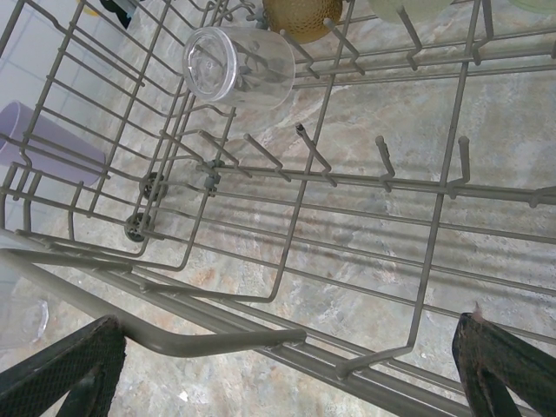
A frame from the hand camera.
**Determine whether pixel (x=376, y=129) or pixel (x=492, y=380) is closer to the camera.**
pixel (x=492, y=380)

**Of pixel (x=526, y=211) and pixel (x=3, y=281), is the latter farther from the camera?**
yes

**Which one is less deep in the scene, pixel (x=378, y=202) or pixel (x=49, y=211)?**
pixel (x=378, y=202)

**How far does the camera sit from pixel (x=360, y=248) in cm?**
approx. 28 cm

